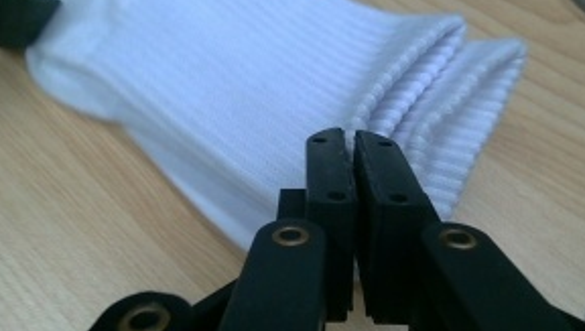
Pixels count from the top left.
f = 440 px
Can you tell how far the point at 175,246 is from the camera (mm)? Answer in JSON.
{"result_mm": 129}

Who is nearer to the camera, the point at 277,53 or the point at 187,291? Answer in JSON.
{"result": "point at 187,291"}

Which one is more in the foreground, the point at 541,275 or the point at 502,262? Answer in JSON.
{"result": "point at 502,262"}

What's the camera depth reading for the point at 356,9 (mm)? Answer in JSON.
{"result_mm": 167}

